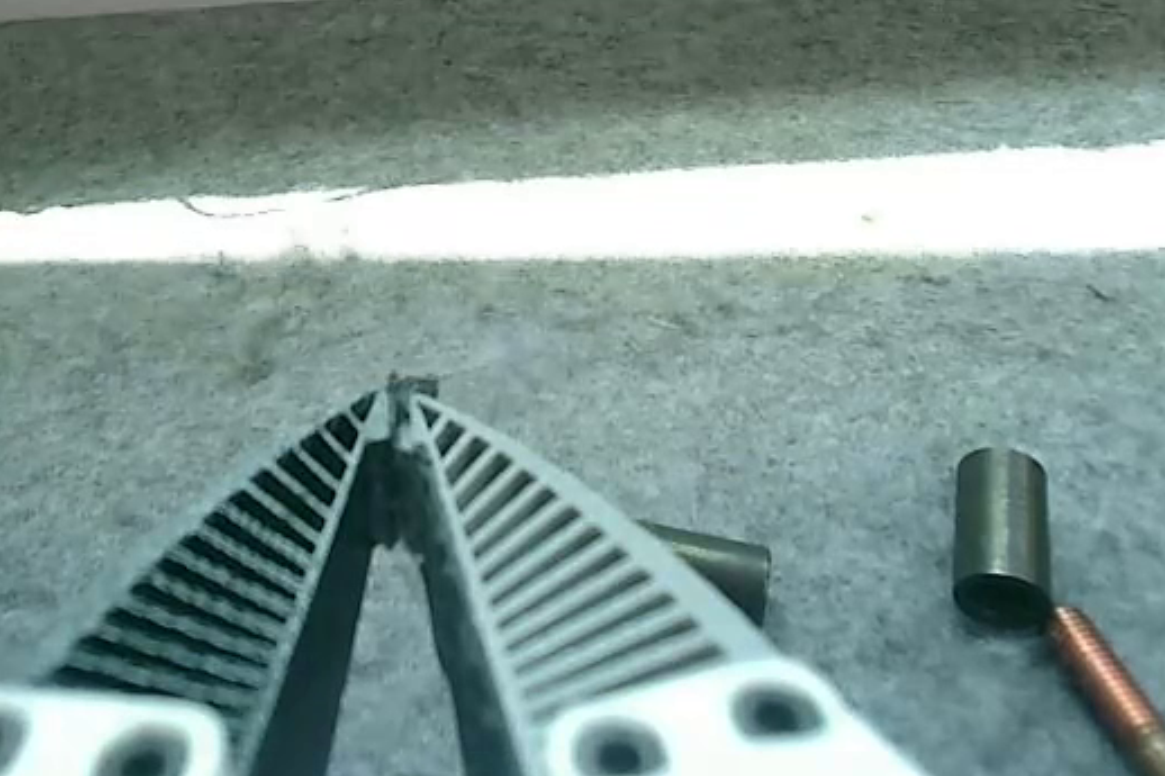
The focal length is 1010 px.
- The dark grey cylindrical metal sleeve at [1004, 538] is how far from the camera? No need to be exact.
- Close to 21cm.
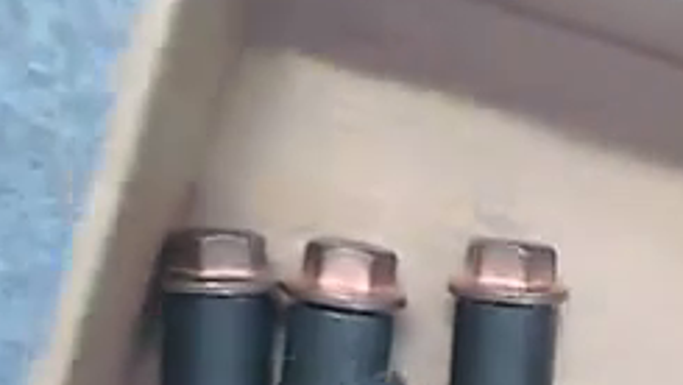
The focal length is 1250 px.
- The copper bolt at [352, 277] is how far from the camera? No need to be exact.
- Close to 20cm.
